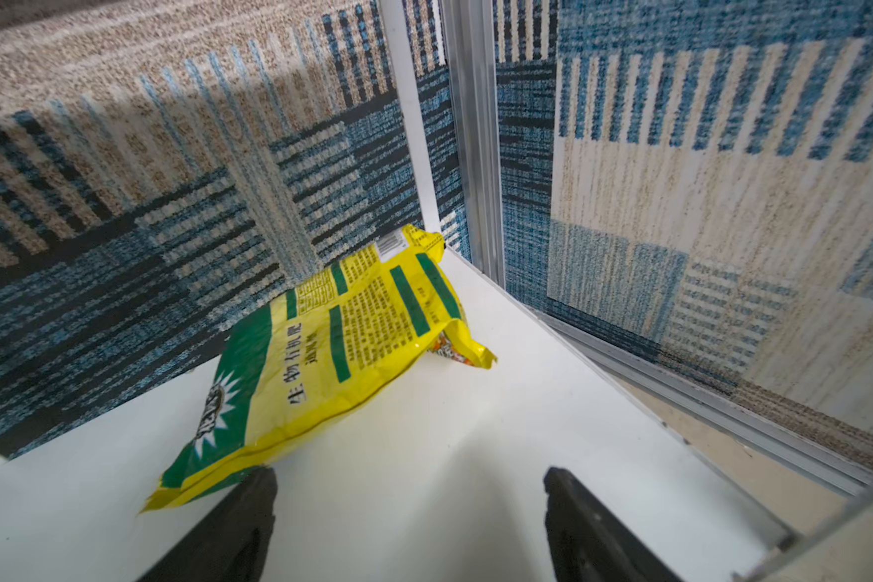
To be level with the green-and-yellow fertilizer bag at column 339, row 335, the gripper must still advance 65 millimeters.
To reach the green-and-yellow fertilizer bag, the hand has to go left.
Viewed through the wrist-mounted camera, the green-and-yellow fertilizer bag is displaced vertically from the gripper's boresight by 6 millimeters up.
